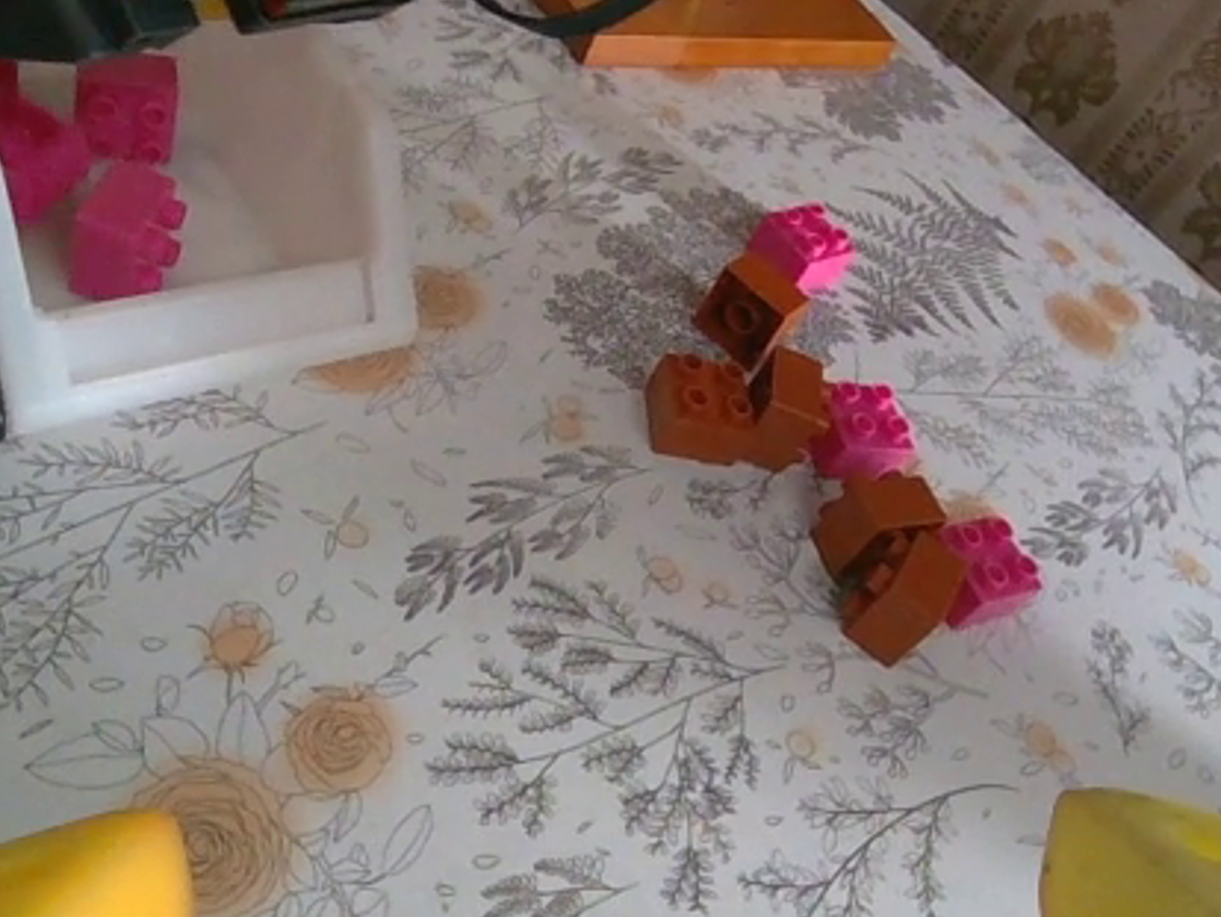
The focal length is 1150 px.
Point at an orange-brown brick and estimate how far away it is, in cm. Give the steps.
Pixel: (697, 408)
Edge pixels: (647, 409), (750, 409)
Size in the image = 750 - 647 = 103 px
Physical size ≈ 3.6 cm
Depth = focal length * physical size / size in the image = 1150 * 3.6 / 103 = 40.2 cm
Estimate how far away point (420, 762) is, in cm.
30.2
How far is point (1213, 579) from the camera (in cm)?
47.2
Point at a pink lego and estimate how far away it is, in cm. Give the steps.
Pixel: (797, 243)
Edge pixels: (767, 215), (844, 274)
Size in the image = sqrt((844 - 767)^2 + (274 - 215)^2) = 97 px
Physical size ≈ 4.2 cm
Depth = focal length * physical size / size in the image = 1150 * 4.2 / 97 = 49.8 cm
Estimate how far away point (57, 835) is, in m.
0.09
